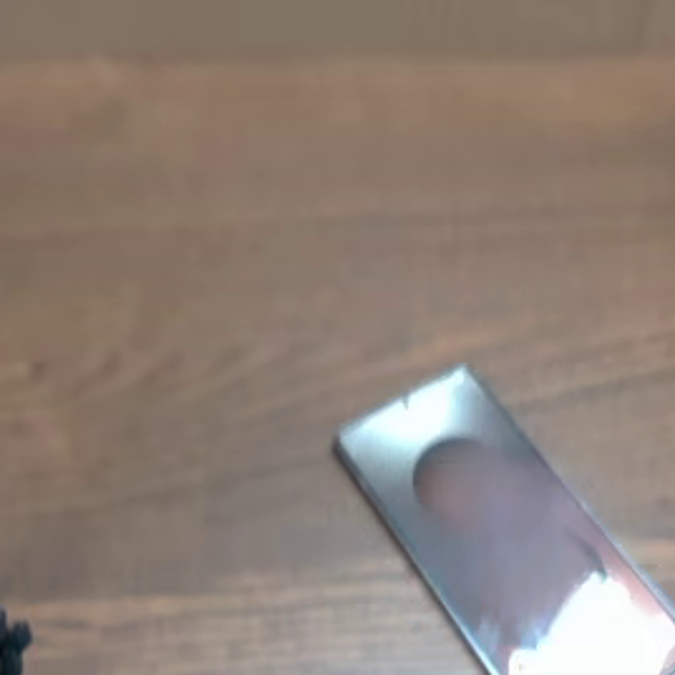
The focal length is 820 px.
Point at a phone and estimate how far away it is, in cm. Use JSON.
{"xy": [578, 633], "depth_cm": 32.8}
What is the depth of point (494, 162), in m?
0.517
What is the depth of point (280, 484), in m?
0.369
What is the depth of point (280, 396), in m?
0.397
